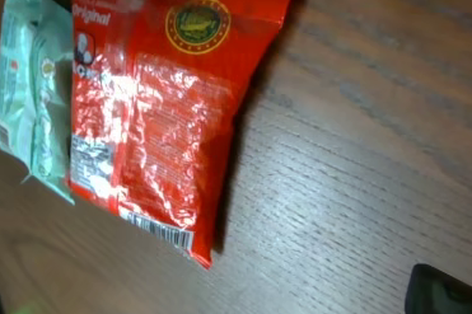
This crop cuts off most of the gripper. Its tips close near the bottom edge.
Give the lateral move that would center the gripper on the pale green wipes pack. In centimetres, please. left by 9.3
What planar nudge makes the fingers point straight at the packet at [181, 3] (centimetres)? left by 0.6, then up by 5.8
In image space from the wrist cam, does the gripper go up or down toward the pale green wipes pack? up
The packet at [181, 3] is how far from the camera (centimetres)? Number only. 18.7
